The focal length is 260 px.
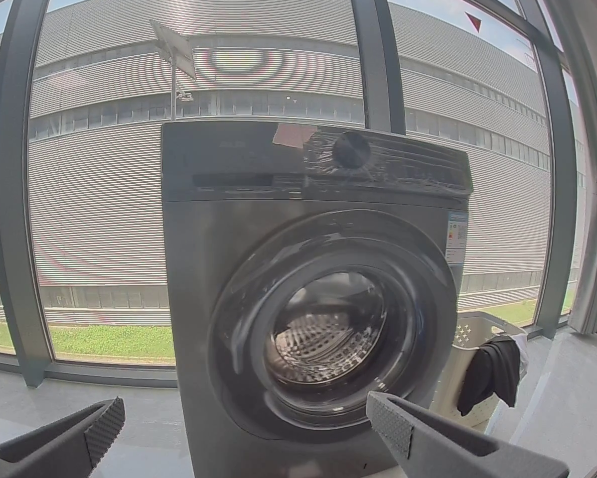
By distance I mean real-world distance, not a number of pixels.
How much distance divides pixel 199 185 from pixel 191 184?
13 millimetres

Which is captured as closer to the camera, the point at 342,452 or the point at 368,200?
the point at 368,200

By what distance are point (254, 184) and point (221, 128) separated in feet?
0.32

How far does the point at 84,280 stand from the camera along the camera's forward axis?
0.82 metres

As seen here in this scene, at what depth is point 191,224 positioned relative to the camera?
36.7 cm

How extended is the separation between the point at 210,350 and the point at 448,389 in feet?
2.44

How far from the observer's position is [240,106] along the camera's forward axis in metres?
0.91

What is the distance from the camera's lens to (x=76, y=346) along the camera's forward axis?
826mm

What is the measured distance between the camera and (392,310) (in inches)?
19.57

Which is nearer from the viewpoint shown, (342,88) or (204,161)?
(204,161)

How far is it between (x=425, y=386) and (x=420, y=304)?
199mm

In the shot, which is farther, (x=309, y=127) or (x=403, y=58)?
(x=403, y=58)

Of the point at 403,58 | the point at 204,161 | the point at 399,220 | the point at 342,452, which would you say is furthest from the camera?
the point at 403,58

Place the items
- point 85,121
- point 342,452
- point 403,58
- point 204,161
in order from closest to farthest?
point 204,161, point 342,452, point 85,121, point 403,58

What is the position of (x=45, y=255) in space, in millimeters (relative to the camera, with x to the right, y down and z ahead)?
(-1034, 44, 761)

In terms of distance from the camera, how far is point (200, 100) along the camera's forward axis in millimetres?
869

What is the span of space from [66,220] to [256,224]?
3.052 ft

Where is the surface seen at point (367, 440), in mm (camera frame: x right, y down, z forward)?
(189, 472, 524)

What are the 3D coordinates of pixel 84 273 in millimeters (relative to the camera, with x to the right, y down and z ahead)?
(-850, 123, 819)

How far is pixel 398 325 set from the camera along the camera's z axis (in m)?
0.51

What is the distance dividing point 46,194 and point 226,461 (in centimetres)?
115.1

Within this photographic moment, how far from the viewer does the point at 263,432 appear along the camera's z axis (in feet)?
1.44

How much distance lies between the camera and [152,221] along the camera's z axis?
878 millimetres
